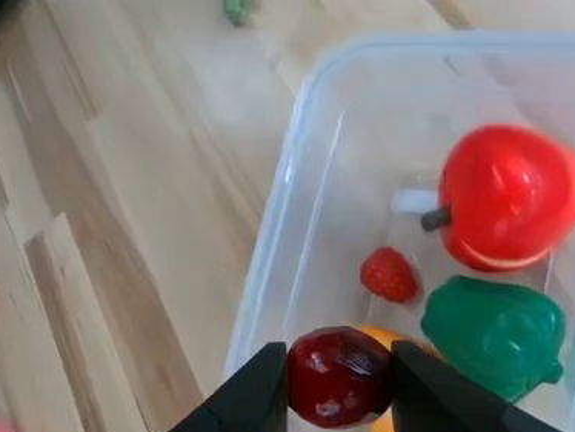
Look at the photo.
Suppose the image is rotated 180 degrees. Which of the dark red cherry-like fruit at pixel column 337, row 378 or the small strawberry at pixel column 388, row 275 would end up nearer the bottom edge? Format: JSON
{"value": "the small strawberry"}
Sliding a ruler held flat across the picture from its bottom edge upward, which of the small strawberry at pixel column 388, row 275 or the dark red cherry-like fruit at pixel column 337, row 378 does the ruler reach first? Format: JSON
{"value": "the dark red cherry-like fruit"}
Exchanging the dark red cherry-like fruit at pixel column 337, row 378 with the green pepper at pixel column 491, row 334, does the green pepper at pixel column 491, row 334 travel toward the image's right or left side? Format: JSON
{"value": "left"}
A vertical partition drawn in the image halfway between the green pepper at pixel column 491, row 334 and the small strawberry at pixel column 388, row 275 splits the picture in two. Which part holds the small strawberry at pixel column 388, row 275: right or left? Format: JSON
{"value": "left"}
